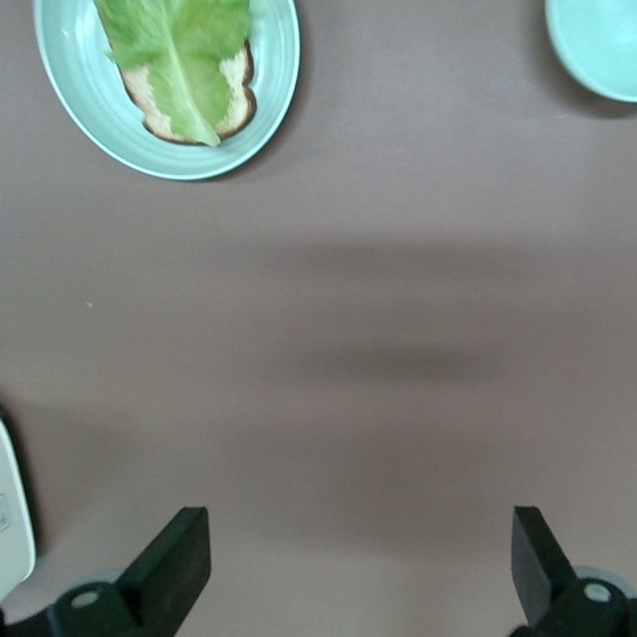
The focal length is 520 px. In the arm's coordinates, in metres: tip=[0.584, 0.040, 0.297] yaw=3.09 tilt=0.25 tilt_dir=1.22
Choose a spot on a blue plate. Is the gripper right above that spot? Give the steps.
Blue plate: pixel (633, 49)
Spot straight below the gripper: (406, 285)
Error right in the image: about 0.171 m
Error up in the image: about 0.180 m
Image right, in the arm's axes = (cos(yaw), sin(yaw)) = (cos(3.09), sin(3.09)) = (-0.999, 0.052)
Image up, in the arm's axes = (-sin(yaw), cos(yaw)) = (-0.052, -0.999)
Move = error right * image right + error up * image up = 0.171 * (-0.999, 0.052) + 0.180 * (-0.052, -0.999) = (-0.180, -0.171) m
New position = tip + move = (0.584, 0.040) + (-0.180, -0.171) = (0.404, -0.131) m
Distance to move = sqrt((-0.180)^2 + (-0.171)^2) = 0.248 m
Lined up (within 0.02 m)? 0.248 >= 0.02, so no
